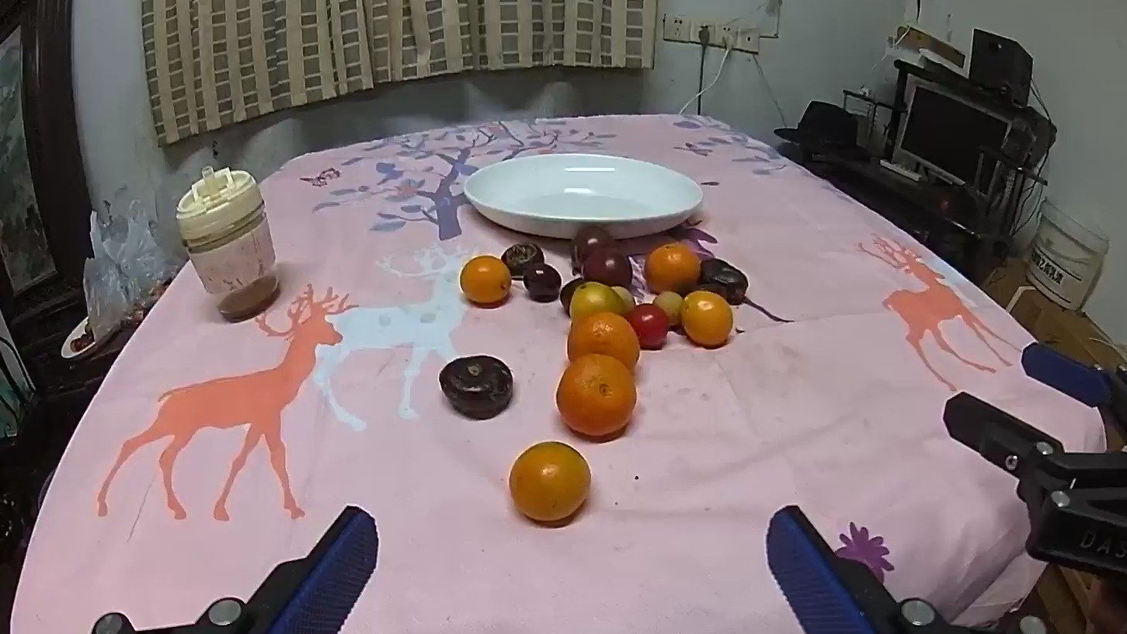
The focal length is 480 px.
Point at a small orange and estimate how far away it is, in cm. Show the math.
Pixel: (596, 395)
Opposite edges: (584, 434), (609, 357)
Apparent span = √((609 - 584)² + (434 - 357)²) = 81 px
True span ≈ 4.3 cm
Depth = focal length · true span / apparent span = 480 · 4.3 / 81 = 25.5 cm
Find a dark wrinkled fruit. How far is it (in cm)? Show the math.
Pixel: (475, 384)
Opposite edges: (441, 387), (512, 387)
Apparent span = 512 - 441 = 71 px
True span ≈ 4.1 cm
Depth = focal length · true span / apparent span = 480 · 4.1 / 71 = 27.7 cm
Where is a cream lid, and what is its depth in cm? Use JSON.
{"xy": [220, 199], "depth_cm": 28.7}
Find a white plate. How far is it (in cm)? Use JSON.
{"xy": [536, 196], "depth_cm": 52.5}
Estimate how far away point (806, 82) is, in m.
1.27
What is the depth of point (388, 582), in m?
0.18
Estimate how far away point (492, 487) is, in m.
0.23
